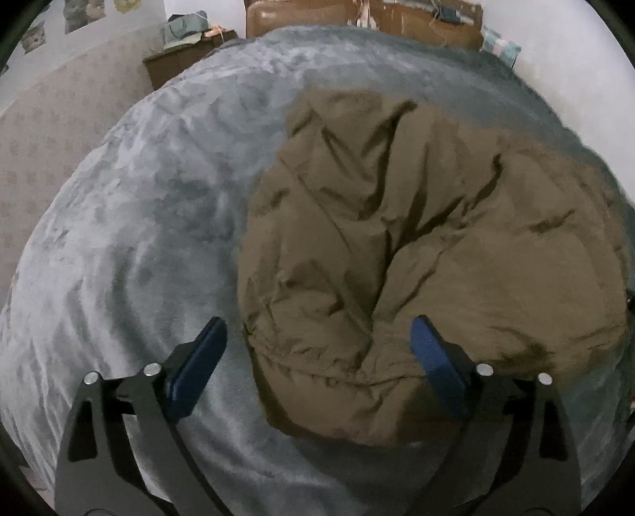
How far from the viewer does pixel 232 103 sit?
0.433 m

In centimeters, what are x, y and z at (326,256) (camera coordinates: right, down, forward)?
(0.5, -0.3, 16.5)

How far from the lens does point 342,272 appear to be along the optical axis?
0.165 meters

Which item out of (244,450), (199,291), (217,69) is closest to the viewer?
(244,450)

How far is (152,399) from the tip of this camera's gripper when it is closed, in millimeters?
95

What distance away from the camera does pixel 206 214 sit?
0.269 m

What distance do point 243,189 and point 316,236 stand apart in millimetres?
177

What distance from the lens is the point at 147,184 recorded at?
29.1cm

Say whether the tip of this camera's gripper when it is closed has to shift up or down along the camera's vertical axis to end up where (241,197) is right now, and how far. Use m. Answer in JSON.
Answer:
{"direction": "up", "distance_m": 0.113}

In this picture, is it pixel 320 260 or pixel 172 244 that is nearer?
pixel 320 260

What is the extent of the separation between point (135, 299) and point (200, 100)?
507 mm

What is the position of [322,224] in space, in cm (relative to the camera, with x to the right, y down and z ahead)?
(0.3, -2.5, 17.0)

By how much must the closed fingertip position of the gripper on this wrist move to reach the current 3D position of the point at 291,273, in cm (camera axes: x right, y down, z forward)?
(-1.7, -2.6, 2.9)

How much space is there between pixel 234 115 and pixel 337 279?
422 millimetres

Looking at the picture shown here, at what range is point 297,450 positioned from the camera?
0.477 ft

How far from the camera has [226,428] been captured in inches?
5.90

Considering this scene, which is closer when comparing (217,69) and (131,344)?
(131,344)

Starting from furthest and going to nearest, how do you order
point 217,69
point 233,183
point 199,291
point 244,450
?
point 217,69 → point 233,183 → point 199,291 → point 244,450

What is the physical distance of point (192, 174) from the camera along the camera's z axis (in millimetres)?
303

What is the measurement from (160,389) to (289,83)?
66.6cm

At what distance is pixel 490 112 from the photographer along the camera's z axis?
1.750ft

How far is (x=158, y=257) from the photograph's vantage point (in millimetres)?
230

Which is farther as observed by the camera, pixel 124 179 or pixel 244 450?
pixel 124 179

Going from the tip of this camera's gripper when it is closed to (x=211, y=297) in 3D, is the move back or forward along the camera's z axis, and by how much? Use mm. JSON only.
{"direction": "forward", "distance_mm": 84}

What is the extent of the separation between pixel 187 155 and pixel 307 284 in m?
0.321

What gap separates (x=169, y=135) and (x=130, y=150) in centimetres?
10.0

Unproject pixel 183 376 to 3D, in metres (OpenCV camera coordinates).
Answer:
(-0.043, 0.037, 0.063)
